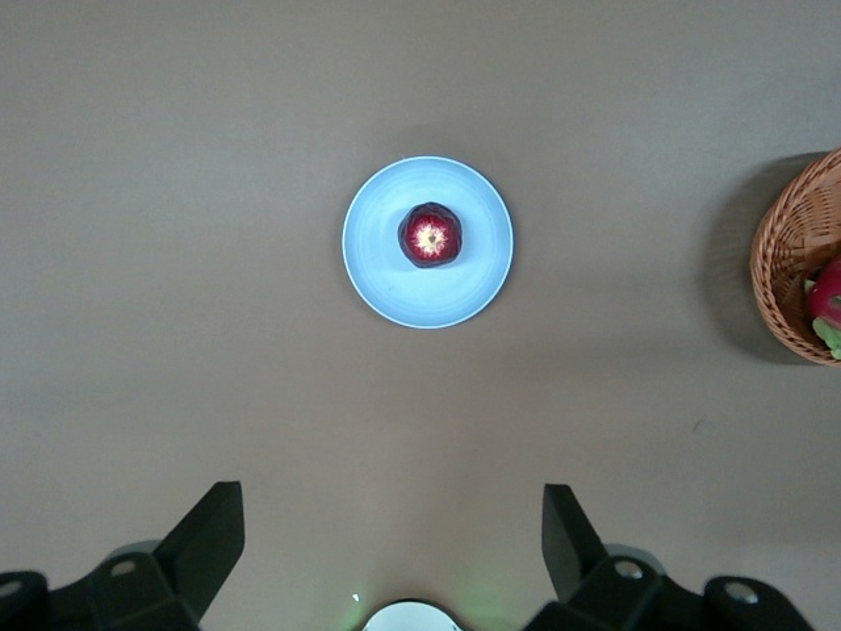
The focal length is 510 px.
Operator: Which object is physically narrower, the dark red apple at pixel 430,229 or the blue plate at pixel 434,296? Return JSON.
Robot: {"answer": "dark red apple"}
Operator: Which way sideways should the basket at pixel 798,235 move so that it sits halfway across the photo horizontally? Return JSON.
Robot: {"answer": "left"}
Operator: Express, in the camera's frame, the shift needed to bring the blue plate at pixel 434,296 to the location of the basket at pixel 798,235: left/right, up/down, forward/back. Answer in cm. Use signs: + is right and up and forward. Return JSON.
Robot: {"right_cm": 41.7, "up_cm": 6.8, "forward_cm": -4.5}
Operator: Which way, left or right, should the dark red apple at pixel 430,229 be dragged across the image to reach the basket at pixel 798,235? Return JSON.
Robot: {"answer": "right"}
